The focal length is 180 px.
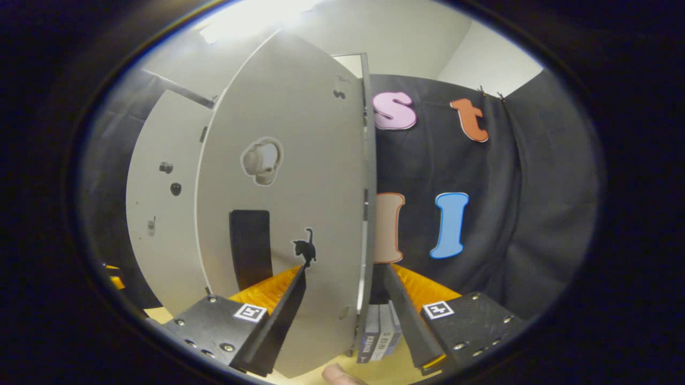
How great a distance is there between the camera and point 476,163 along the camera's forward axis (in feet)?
1.997

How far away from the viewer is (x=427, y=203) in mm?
661

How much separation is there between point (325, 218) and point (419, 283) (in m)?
0.164

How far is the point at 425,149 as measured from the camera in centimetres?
66.0

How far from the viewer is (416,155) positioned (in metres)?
0.667

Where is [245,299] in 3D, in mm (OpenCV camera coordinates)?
(-62, 73, 76)

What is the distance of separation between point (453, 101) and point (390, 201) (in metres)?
0.698

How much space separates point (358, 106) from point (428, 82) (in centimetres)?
72.6

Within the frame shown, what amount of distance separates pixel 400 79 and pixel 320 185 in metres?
0.898

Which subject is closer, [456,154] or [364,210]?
[364,210]

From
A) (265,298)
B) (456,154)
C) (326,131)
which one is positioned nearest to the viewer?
(265,298)

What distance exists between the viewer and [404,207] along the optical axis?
677 mm

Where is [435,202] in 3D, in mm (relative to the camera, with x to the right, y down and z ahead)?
(390, 26, 653)

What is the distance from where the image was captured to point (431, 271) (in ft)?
2.143

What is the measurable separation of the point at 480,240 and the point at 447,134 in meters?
0.587

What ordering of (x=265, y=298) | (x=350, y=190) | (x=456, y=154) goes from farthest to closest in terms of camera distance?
1. (x=456, y=154)
2. (x=350, y=190)
3. (x=265, y=298)

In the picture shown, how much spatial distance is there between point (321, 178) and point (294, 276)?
0.500 ft

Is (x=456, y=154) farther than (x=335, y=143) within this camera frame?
Yes

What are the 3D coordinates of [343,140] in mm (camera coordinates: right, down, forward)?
(0, -111, 281)

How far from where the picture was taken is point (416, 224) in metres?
0.669

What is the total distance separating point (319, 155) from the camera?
0.759 feet

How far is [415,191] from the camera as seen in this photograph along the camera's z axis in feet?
2.196

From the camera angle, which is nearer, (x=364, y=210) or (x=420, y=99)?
(x=364, y=210)
